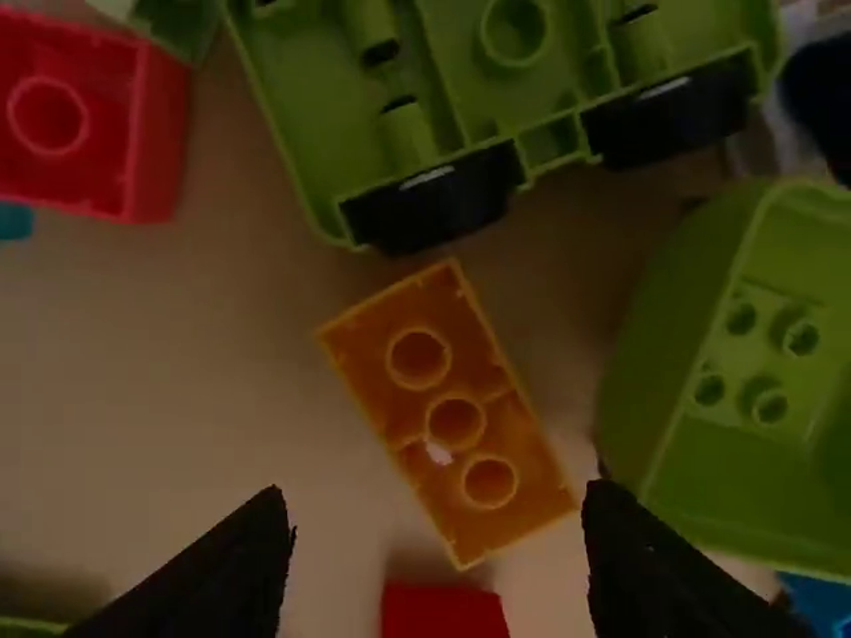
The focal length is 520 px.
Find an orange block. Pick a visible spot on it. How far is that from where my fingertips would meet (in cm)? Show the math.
Where the fingertips would meet: at (439, 512), depth ≈ 9.5 cm
Orange block: at (456, 459), depth ≈ 11.5 cm
Ahead = object depth − fingertip depth = 11.5 − 9.5 = 2.0 cm
Right of the fingertips ≈ 0.4 cm
Down from the fingertips ≈ -0.5 cm
Distance = √(ahead² + right² + down²) = √(2.0² + 0.4² + (-0.5)²) = 2.1 cm
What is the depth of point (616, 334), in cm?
13.2
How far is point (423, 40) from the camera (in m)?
0.092
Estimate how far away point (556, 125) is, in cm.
9.9
